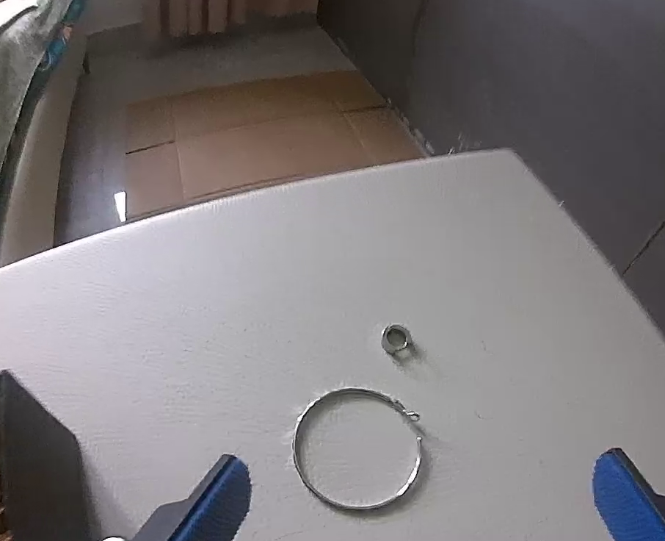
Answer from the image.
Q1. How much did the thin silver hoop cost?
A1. The photo doesn't show its price, so I can't tell.

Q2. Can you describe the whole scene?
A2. A thin, open silver hoop and a small metal ring lie on a white tabletop, with blue-padded gripper fingers at the bottom of the view. Beyond the table, flattened cardboard lies on the floor beside a dark wall. A curtain hangs at the back, and some fabric is visible at the upper left.

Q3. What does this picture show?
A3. It shows a white table with a large silver hoop and a small metal ring on it, in a room with flattened cardboard on the floor.

Q4. In this picture, how far from the camera is the desk at (350, 264)? Roughly is fine.
A4. about 23 centimetres

Q5. distance camera point (220, 254)
Roughly is fine.
A5. about 23 centimetres

